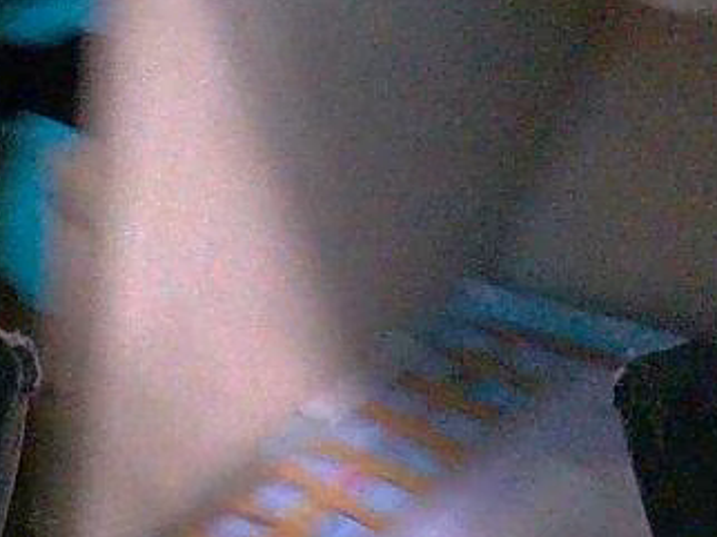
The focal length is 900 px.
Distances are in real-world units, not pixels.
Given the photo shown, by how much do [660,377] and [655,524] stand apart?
0.051 feet

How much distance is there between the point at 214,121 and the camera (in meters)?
0.387

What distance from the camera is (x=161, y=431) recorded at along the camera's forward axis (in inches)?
18.95

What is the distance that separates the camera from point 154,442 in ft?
1.584

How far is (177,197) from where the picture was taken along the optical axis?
15.55 inches

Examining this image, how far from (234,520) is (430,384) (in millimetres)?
137

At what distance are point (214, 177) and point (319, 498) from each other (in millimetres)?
178

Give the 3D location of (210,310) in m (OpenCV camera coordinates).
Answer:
(-0.076, 0.022, 0.455)

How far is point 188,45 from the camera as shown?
0.355 m

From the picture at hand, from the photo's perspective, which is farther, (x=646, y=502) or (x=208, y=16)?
(x=208, y=16)

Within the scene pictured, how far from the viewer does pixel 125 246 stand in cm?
38.9

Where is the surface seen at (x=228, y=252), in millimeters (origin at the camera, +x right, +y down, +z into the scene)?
(-65, -7, 440)

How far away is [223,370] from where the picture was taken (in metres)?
0.491

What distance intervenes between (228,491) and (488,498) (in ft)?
0.469

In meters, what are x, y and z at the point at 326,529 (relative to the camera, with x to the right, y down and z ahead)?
(-0.017, 0.131, 0.447)

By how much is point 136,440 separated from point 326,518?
11.0cm

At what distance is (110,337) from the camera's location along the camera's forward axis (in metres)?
0.414

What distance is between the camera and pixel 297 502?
0.467 meters

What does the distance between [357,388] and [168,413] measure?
0.384 feet
